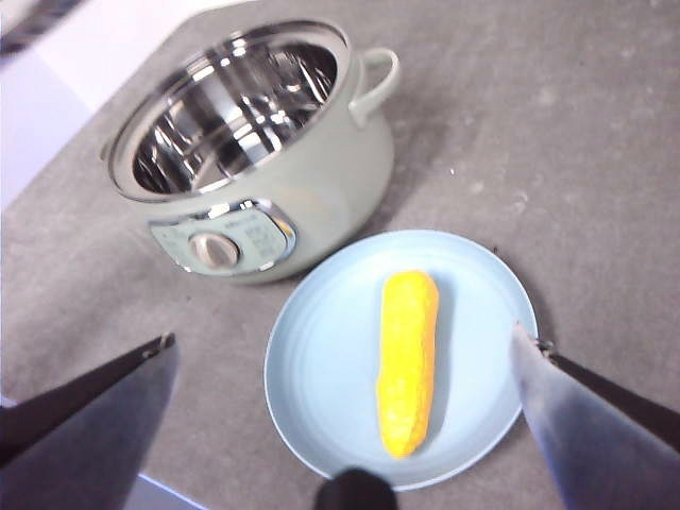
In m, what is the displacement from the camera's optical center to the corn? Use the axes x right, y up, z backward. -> 0.037, -0.086, -0.309
